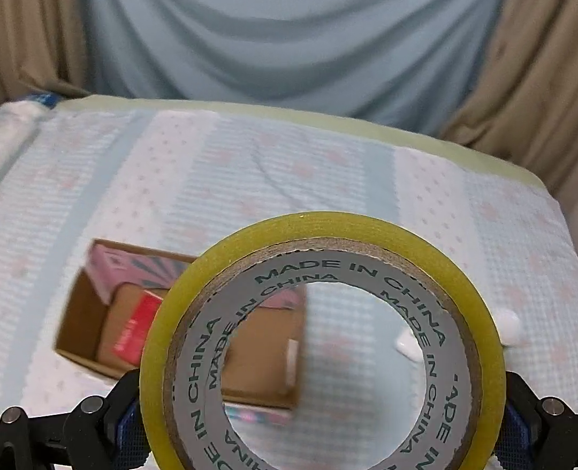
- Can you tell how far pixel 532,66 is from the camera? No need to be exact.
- ~0.54 meters
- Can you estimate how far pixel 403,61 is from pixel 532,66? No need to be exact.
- ~0.39 meters
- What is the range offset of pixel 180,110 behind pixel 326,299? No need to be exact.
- ~0.27 meters
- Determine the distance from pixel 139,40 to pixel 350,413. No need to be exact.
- ~1.15 meters
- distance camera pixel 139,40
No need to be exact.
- ~0.87 meters
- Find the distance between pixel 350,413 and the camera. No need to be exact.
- ~0.38 meters
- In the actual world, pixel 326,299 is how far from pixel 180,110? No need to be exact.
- ~0.59 meters
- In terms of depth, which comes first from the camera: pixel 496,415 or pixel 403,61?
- Pixel 496,415
